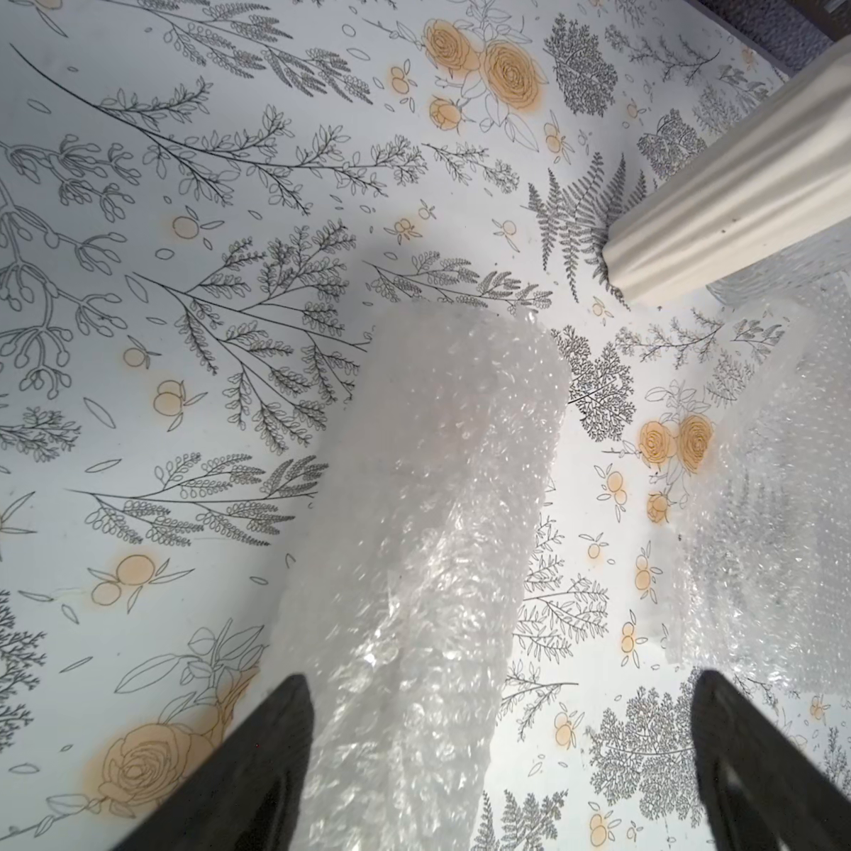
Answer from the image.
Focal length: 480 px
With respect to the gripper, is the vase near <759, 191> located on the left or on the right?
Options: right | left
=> right
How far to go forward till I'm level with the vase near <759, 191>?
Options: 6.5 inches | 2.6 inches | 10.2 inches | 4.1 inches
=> 6.5 inches
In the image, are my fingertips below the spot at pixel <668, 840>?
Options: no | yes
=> no
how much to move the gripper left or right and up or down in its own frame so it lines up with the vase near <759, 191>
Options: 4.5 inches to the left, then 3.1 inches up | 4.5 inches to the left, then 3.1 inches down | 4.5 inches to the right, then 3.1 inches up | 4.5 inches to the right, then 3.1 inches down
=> 4.5 inches to the right, then 3.1 inches up
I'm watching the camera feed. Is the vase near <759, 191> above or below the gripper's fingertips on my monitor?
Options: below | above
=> above
